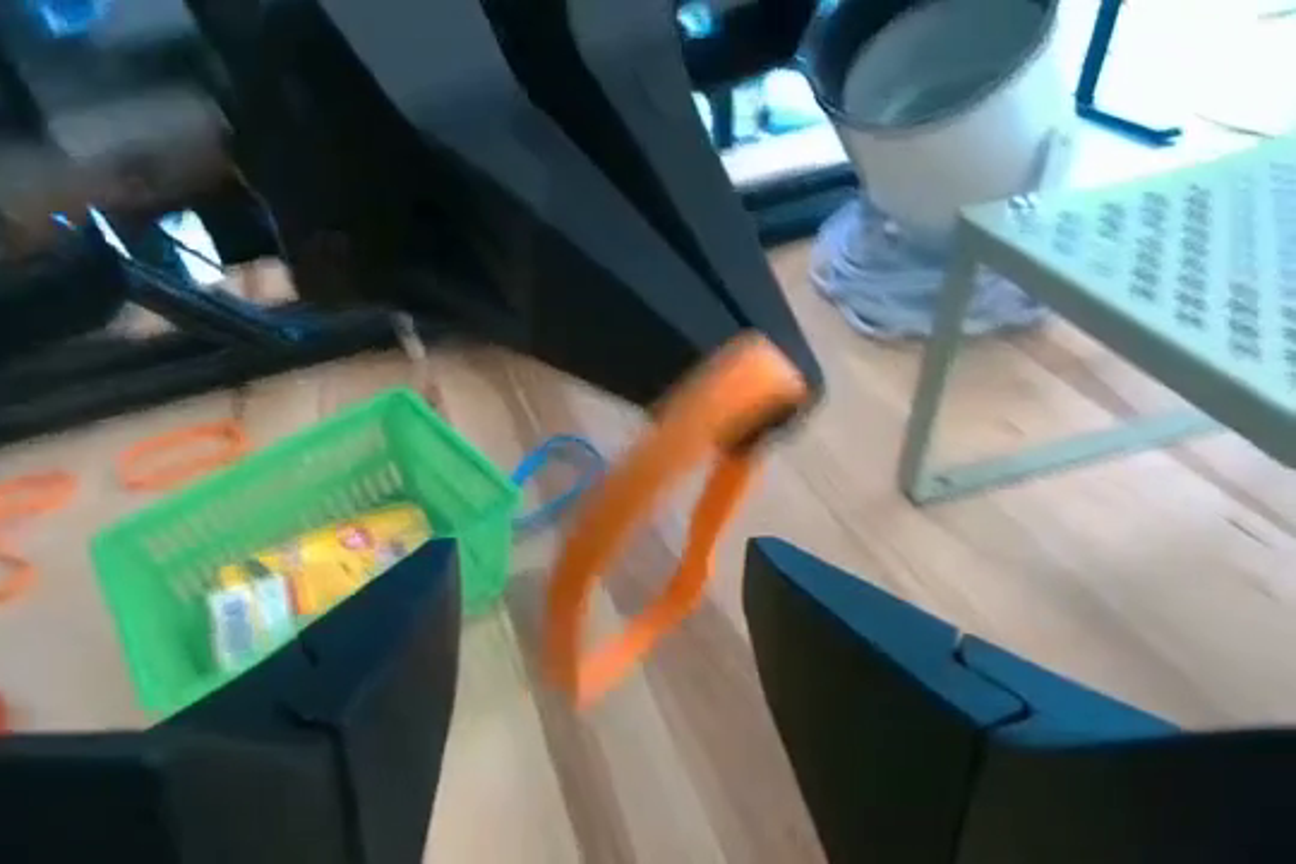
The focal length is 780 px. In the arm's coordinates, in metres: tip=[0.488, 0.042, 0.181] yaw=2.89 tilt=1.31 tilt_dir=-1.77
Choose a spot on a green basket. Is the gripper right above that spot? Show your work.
Green basket: at (375, 457)
Spot straight below the gripper: (619, 561)
Offset right in the picture ≈ -0.122 m
Offset up in the picture ≈ 0.228 m
Picture right, in the arm's axes = (cos(yaw), sin(yaw)) = (cos(2.89), sin(2.89)) = (-0.969, 0.249)
Picture up, in the arm's axes = (-sin(yaw), cos(yaw)) = (-0.249, -0.969)
Move = offset right * picture right + offset up * picture up = -0.122 * (-0.969, 0.249) + 0.228 * (-0.249, -0.969) = (0.061, -0.251) m
Goal = tip + move = (0.488, 0.042) + (0.061, -0.251) = (0.549, -0.209) m
Length of the move = sqrt(0.061^2 + (-0.251)^2) = 0.258 m
Lined up (within 0.02 m)? 0.258 >= 0.02, so no
